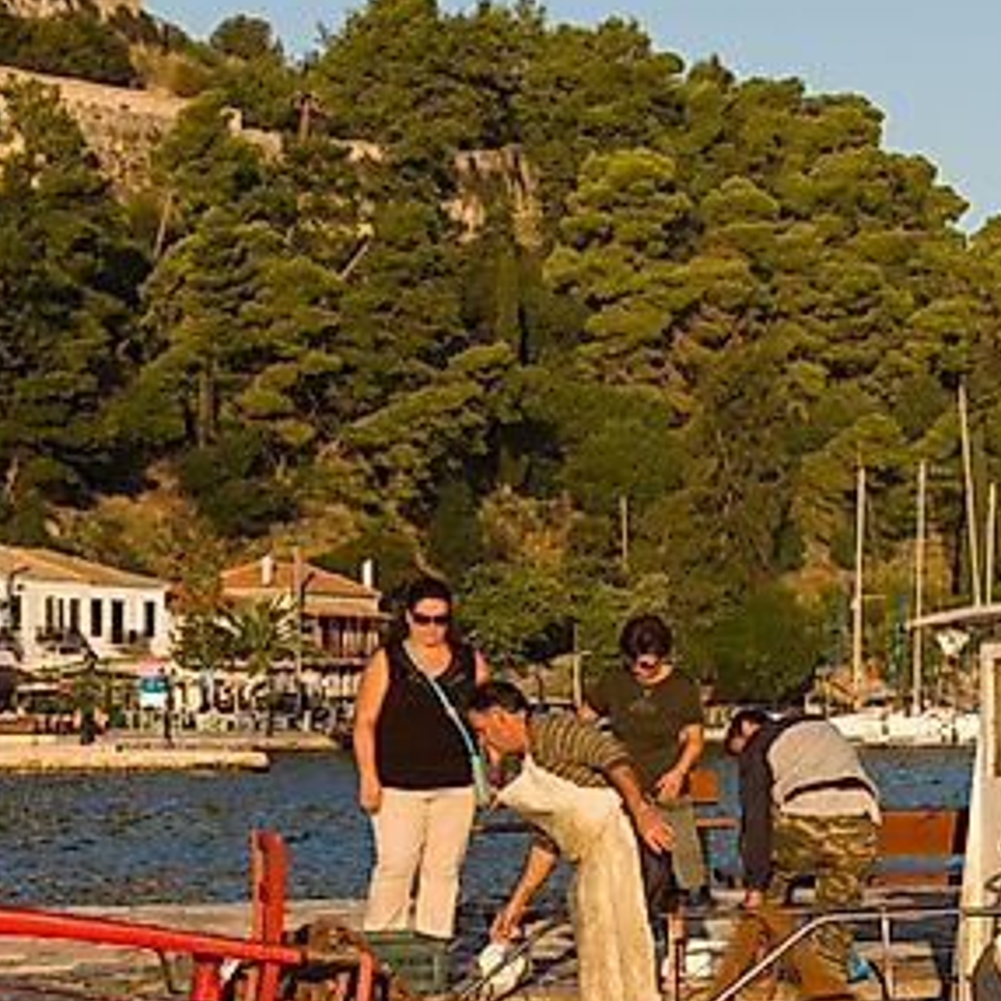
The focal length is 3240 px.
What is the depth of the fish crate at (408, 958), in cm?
1404.7
